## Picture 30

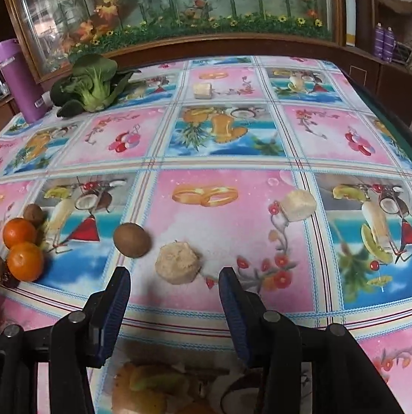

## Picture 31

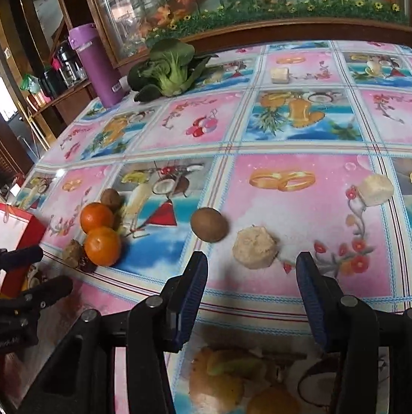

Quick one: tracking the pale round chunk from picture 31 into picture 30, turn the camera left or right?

left

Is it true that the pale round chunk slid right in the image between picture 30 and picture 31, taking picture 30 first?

yes

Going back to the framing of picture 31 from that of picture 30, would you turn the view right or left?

left

